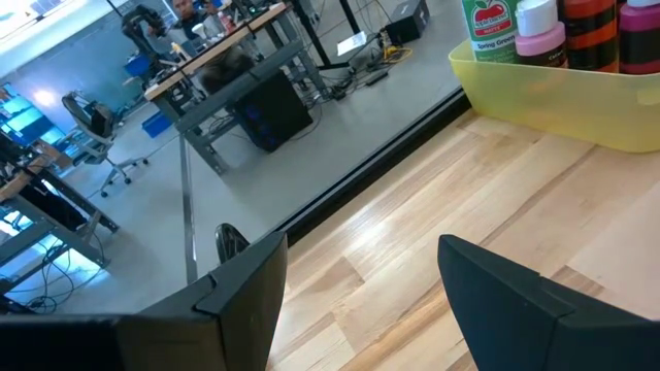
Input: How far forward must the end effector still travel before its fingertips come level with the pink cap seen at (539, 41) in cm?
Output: 18.2cm
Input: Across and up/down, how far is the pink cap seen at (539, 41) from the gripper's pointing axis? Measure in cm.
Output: Right 14.8cm, then up 7.5cm
